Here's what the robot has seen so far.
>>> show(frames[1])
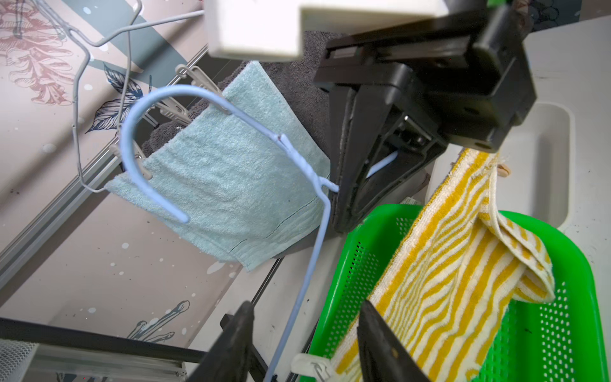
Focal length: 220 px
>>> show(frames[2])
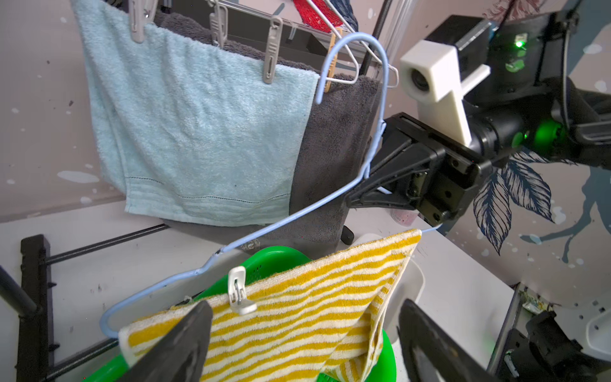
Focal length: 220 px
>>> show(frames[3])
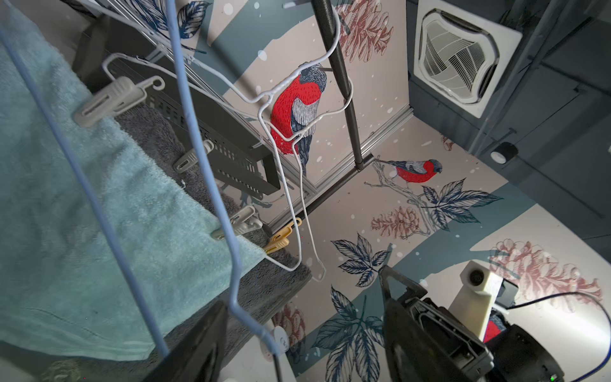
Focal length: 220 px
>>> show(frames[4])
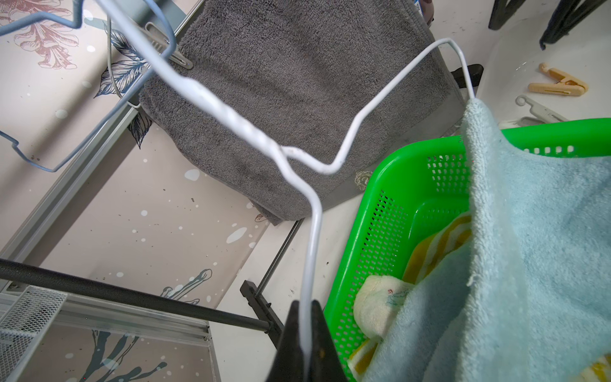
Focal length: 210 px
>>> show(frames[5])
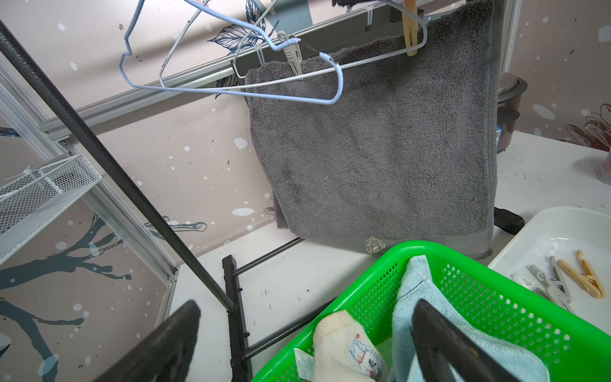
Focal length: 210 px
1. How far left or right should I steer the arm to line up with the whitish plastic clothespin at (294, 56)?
Left: 13 mm.
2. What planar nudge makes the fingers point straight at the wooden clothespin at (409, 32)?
Right: 128 mm / up: 127 mm.
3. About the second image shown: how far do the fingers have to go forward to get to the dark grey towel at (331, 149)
Around 286 mm.
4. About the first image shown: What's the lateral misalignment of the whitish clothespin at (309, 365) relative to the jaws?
Right: 4 mm.
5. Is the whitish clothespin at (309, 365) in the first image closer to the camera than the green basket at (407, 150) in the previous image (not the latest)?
Yes.
